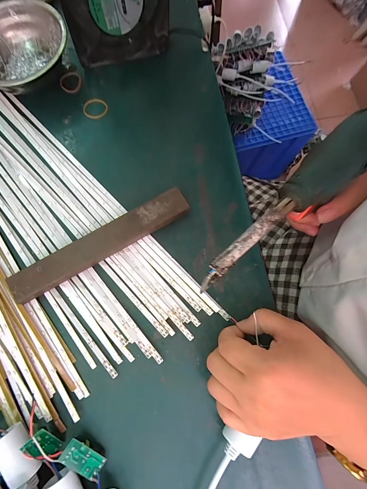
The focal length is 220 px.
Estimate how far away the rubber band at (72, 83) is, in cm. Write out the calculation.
Edges: (71, 70), (71, 94)
Real size ≈ 3.2 cm
Apparent size = 94 - 70 = 24 px
Depth = focal length · real size / apparent size = 220 · 3.2 / 24 = 29.3 cm
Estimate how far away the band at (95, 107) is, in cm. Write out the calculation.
Edges: (82, 109), (108, 109)
Real size ≈ 3.4 cm
Apparent size = 108 - 82 = 26 px
Depth = focal length · real size / apparent size = 220 · 3.4 / 26 = 28.8 cm
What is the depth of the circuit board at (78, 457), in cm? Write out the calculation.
Edges: (64, 448), (100, 471)
Real size ≈ 4.0 cm
Apparent size = √((100 - 64)² + (471 - 448)²) = 43 px
Depth = focal length · real size / apparent size = 220 · 4.0 / 43 = 20.5 cm
